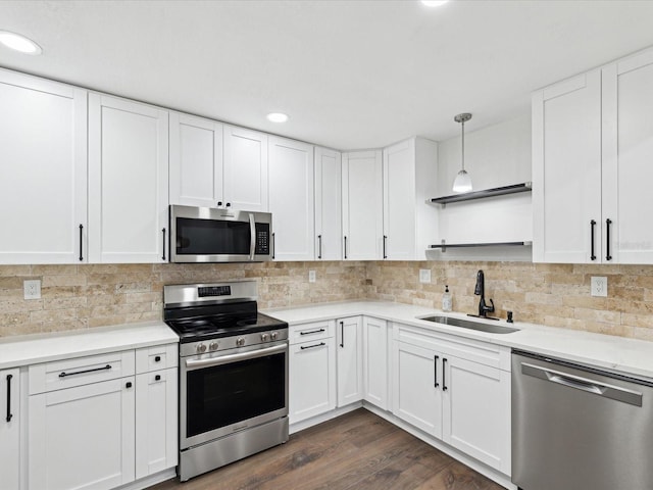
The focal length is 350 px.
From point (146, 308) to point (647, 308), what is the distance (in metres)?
3.29

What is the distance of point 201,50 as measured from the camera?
5.80ft

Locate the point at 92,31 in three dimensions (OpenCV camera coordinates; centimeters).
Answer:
(-108, -99, 161)

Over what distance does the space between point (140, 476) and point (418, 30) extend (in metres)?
2.85

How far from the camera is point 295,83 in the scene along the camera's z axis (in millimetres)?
2113

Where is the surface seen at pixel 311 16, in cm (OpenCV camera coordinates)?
(-6, -99, 152)

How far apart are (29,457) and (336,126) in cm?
280

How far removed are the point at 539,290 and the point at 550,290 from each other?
75 mm

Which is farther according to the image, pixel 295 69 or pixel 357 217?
pixel 357 217

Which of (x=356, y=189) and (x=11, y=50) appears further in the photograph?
(x=356, y=189)

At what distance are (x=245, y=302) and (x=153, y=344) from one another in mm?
958

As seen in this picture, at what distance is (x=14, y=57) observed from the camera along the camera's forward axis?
1.84 meters

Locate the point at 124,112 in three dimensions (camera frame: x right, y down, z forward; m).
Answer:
(-1.32, -0.87, 2.29)

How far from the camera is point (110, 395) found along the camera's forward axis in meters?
1.99

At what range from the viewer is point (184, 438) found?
219cm

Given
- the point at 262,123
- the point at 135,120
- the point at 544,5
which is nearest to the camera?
the point at 544,5

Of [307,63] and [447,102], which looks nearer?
[307,63]

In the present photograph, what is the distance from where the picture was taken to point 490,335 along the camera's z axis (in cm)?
221

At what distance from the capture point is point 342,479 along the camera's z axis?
2.24 m

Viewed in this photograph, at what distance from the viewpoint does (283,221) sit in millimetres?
3037

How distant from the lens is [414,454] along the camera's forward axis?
98.6 inches

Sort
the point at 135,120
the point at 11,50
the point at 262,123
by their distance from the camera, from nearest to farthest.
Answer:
the point at 11,50 < the point at 135,120 < the point at 262,123

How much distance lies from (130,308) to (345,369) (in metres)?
1.79
